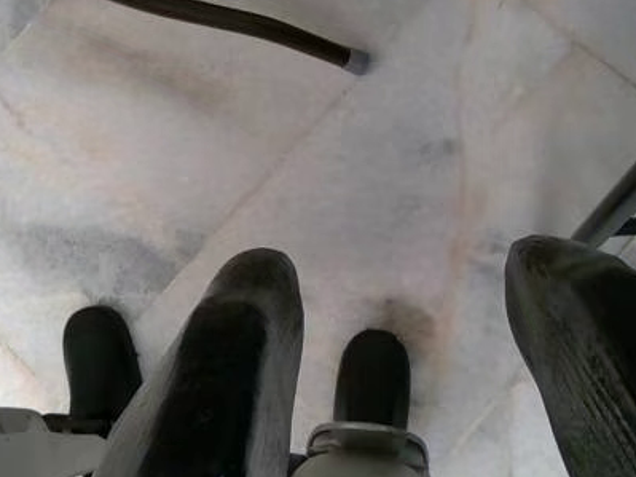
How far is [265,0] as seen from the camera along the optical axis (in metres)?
0.68

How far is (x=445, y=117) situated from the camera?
0.66 metres

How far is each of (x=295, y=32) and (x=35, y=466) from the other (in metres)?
0.42

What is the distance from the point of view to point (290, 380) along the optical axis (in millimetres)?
96

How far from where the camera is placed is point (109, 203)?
0.69 metres

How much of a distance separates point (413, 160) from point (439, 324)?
6.62 inches

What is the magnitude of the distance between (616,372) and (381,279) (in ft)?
1.95

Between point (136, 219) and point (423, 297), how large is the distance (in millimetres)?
310

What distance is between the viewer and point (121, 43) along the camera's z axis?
2.288ft

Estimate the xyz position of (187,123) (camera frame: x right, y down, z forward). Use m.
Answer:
(-0.138, -0.122, 0.685)

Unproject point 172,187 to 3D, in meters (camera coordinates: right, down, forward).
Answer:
(-0.152, -0.054, 0.684)

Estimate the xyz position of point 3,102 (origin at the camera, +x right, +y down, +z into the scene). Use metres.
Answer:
(-0.345, -0.149, 0.714)

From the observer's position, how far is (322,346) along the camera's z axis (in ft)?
2.18

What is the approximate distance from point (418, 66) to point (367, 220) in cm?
16.9

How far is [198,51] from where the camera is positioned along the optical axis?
686mm

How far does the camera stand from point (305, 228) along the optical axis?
66.7 centimetres

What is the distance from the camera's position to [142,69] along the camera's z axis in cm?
69.3

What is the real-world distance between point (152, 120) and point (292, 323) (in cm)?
63.4
